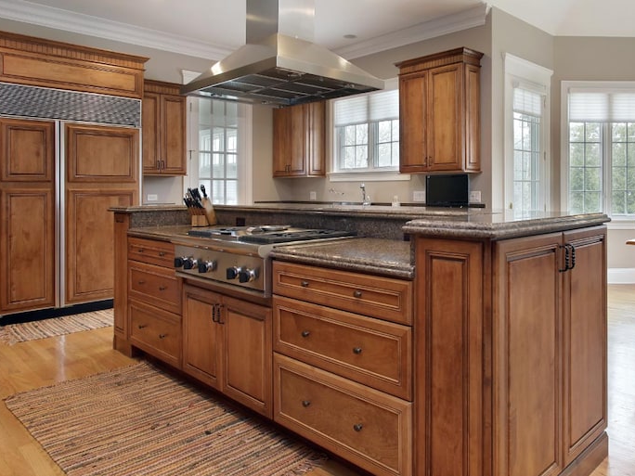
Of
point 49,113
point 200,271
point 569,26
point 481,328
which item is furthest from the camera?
point 569,26

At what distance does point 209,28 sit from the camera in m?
5.98

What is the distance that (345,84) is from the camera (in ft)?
10.8

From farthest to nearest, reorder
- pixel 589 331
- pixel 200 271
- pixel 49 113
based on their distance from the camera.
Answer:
pixel 49 113
pixel 200 271
pixel 589 331

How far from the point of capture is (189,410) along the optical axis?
9.32 feet

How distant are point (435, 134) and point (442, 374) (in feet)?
12.9

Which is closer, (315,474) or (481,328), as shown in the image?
(481,328)

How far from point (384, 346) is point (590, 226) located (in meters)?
0.98

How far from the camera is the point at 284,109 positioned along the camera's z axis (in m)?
7.11

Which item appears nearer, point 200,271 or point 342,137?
point 200,271

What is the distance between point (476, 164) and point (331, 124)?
2279mm

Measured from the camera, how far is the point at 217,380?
9.14 ft

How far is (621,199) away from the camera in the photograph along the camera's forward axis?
20.5 feet

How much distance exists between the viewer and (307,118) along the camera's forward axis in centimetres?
691

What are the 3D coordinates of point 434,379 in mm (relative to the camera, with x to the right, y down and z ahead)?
(381, 460, 1706)

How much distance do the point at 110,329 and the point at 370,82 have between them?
3.01 metres

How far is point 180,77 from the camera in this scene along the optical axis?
20.8 feet

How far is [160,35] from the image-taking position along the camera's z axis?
6.11 m

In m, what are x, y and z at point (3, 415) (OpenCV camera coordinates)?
(-1.61, 0.91, 2.88)

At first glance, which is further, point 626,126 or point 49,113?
point 626,126

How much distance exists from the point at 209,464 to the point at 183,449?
20 centimetres

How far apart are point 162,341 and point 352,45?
4579 mm

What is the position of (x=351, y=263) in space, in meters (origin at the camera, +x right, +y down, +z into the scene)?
(0.13, 0.09, 1.97)
